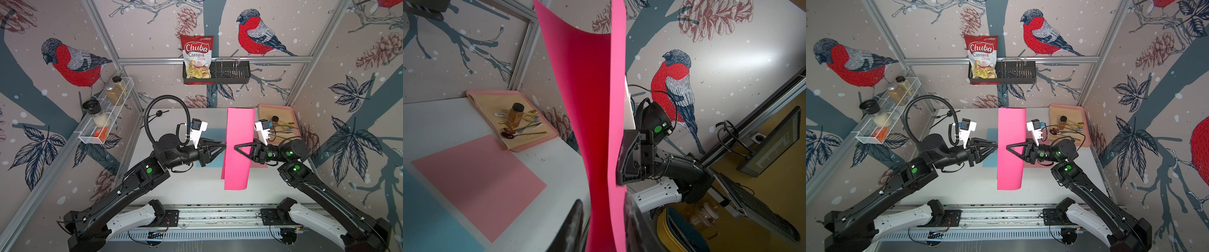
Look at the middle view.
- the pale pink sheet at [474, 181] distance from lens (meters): 0.421
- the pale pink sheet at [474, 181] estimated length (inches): 11.6
